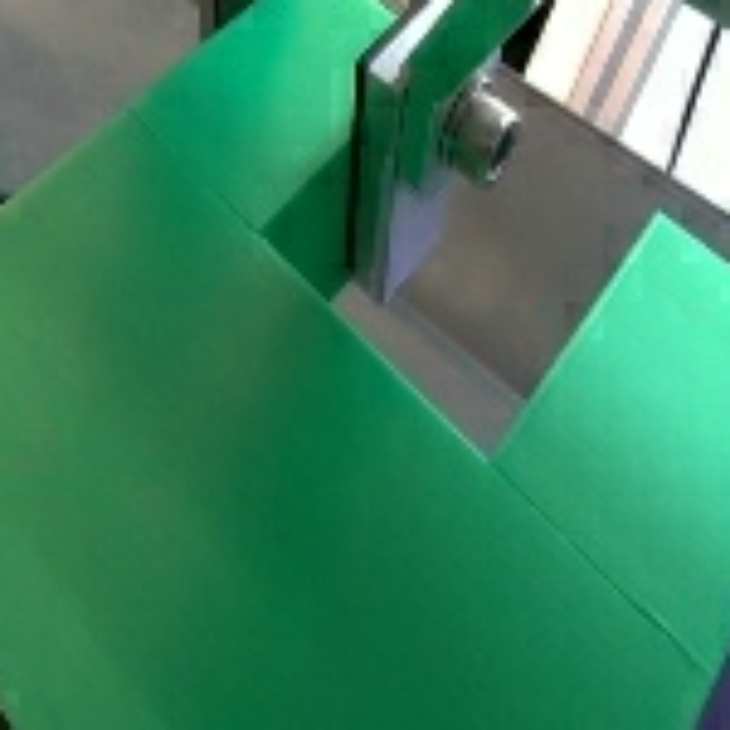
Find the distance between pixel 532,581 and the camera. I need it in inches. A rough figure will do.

4 in.

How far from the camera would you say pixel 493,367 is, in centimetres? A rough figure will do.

56 cm.

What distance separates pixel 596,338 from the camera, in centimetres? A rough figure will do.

11 cm.

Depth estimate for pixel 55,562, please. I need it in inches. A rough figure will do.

3 in.

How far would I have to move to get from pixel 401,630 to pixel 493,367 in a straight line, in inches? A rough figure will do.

19 in.

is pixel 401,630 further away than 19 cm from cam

No.

